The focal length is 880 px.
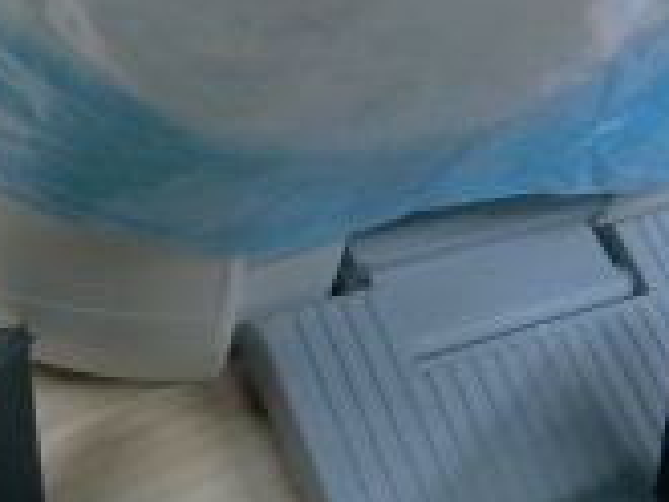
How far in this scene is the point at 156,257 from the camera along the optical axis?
0.09 m

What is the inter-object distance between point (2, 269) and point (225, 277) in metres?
0.02

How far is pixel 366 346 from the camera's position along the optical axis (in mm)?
98

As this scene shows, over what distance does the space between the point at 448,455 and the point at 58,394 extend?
0.05m

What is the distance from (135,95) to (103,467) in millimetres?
61

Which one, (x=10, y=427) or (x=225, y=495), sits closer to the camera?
(x=10, y=427)

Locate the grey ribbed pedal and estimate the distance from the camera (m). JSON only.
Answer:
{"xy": [500, 431], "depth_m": 0.096}

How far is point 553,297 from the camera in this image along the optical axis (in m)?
0.11

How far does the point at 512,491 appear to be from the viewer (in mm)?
94

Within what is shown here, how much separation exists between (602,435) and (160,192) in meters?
0.06

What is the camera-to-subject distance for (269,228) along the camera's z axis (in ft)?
0.28

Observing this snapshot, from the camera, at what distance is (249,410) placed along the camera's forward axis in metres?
0.12

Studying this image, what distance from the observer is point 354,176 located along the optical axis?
0.265 feet

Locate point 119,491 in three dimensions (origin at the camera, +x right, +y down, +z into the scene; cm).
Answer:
(-2.7, 3.0, 10.7)

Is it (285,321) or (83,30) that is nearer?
(83,30)

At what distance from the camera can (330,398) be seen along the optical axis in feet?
0.31

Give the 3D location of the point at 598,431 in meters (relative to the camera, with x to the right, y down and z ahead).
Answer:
(0.029, 0.020, 0.099)

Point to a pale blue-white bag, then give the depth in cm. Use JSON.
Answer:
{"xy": [273, 10], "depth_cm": 5.9}
